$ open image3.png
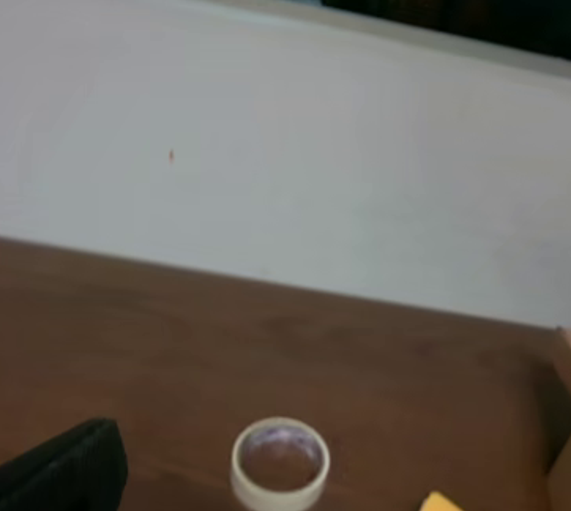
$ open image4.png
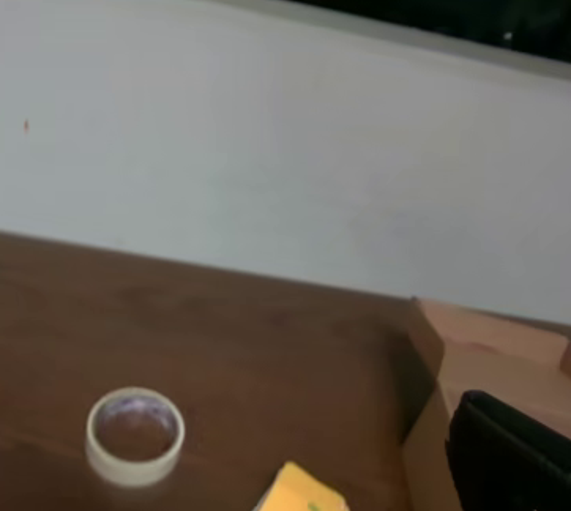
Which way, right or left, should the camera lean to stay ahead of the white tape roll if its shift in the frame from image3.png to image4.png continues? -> Left
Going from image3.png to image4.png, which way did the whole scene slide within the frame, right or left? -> Left
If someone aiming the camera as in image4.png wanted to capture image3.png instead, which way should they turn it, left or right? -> Left
